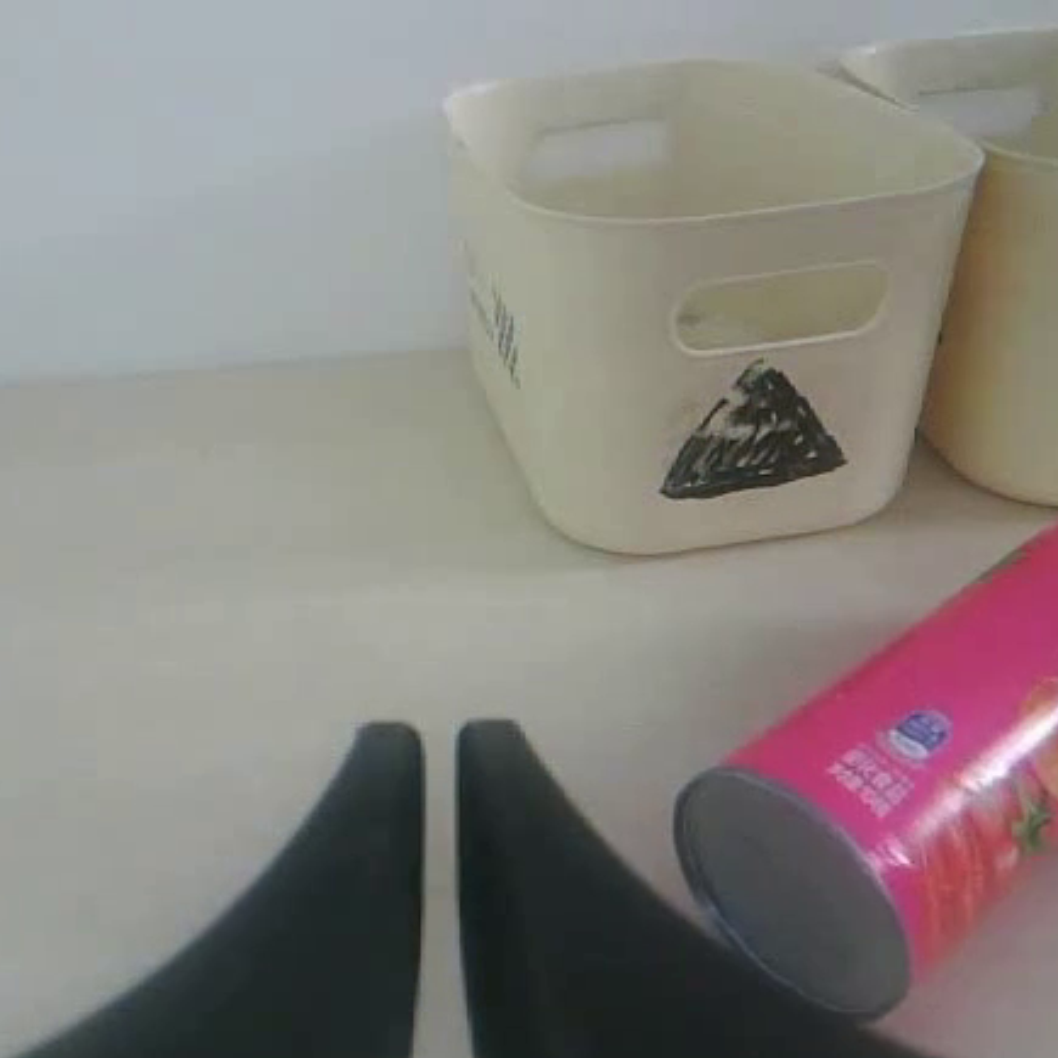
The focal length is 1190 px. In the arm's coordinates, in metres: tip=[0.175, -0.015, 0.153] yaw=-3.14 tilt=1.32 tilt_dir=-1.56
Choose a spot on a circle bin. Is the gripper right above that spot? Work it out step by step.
Circle bin: at (708, 244)
Going straight down, the gripper lands: below the image
Gap right in the image ≈ 0.083 m
Gap up in the image ≈ 0.299 m
Image right, in the arm's axes = (cos(yaw), sin(yaw)) = (cos(-3.14), sin(-3.14)) = (-1.000, -0.002)
Image up, in the arm's axes = (-sin(yaw), cos(yaw)) = (0.002, -1.000)
Move = gap right × image right + gap up × image up = 0.083 × (-1.000, -0.002) + 0.299 × (0.002, -1.000) = (-0.082, -0.299) m
Goal = tip + move = (0.175, -0.015) + (-0.082, -0.299) = (0.093, -0.314) m
Length of the move = √((-0.082)² + (-0.299)²) = 0.310 m
Lined up (within 0.02 m)? 0.310 ≥ 0.02, so no
